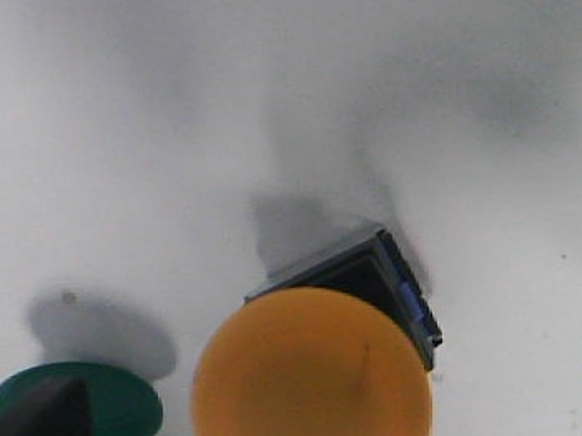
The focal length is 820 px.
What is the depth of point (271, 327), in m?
0.130
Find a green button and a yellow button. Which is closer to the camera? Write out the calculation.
Green button: pixel (123, 400), depth ≈ 19.2 cm
Yellow button: pixel (311, 400), depth ≈ 12.9 cm
Depths: 12.9 < 19.2
Closer: yellow button
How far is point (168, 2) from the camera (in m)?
0.205
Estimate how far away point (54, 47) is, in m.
0.210
